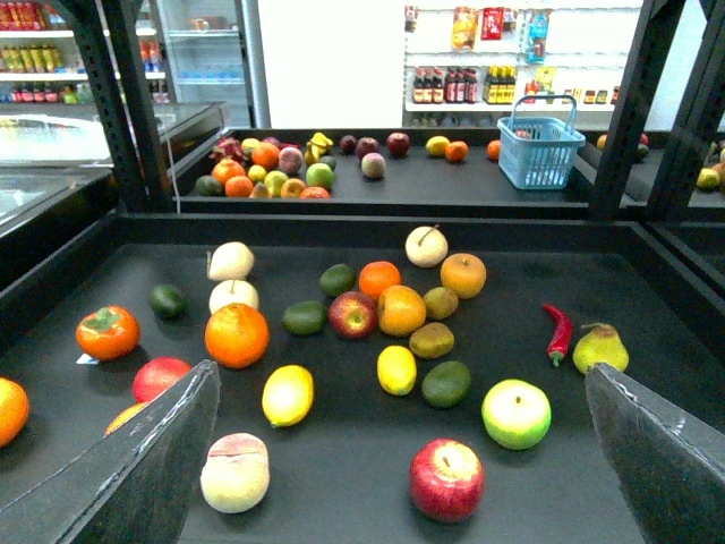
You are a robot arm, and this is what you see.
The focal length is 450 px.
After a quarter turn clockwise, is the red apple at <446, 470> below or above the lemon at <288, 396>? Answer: Below.
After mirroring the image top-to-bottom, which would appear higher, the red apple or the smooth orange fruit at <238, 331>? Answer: The red apple.
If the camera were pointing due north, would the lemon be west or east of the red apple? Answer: West.
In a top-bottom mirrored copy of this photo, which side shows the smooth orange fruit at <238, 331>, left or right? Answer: Left.
